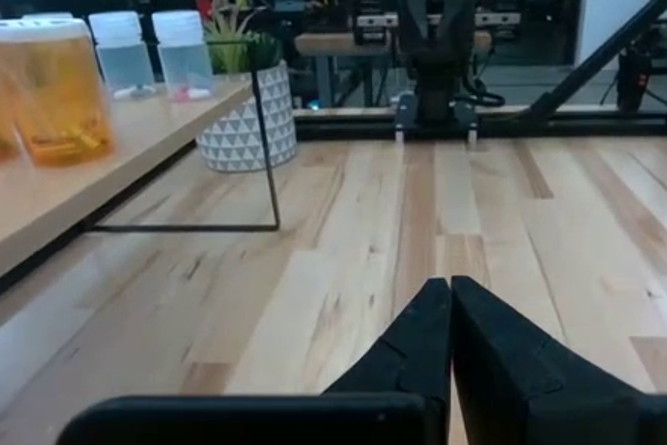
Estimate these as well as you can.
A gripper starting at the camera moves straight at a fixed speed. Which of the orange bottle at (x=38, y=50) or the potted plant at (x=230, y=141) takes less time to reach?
The orange bottle

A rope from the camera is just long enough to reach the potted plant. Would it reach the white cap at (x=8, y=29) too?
Yes

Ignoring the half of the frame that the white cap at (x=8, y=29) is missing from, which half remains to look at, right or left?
Left

